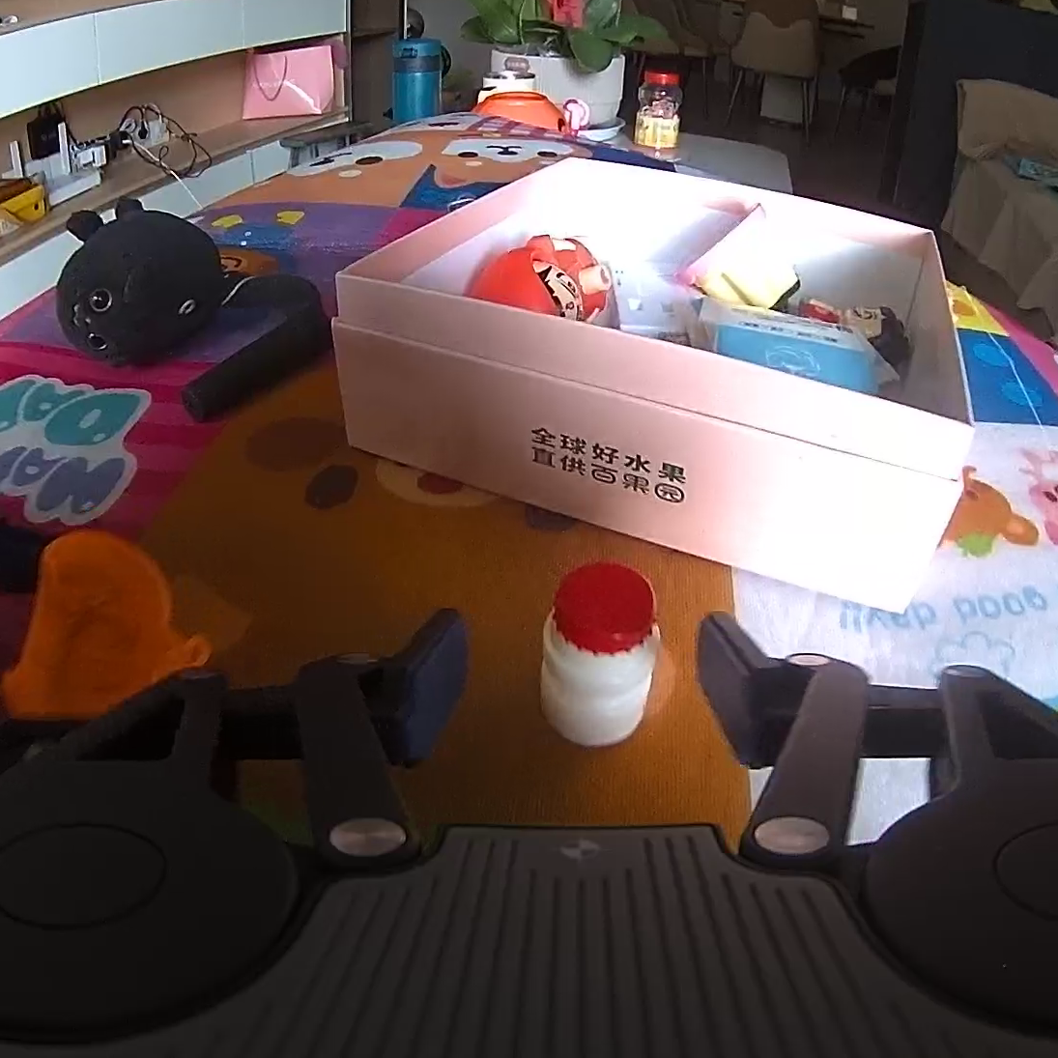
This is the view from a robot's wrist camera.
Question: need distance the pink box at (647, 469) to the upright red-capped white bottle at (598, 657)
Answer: about 3.4 inches

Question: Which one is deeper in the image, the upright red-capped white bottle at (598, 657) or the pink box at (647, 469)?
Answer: the pink box

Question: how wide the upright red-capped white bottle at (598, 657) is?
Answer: about 0.9 inches

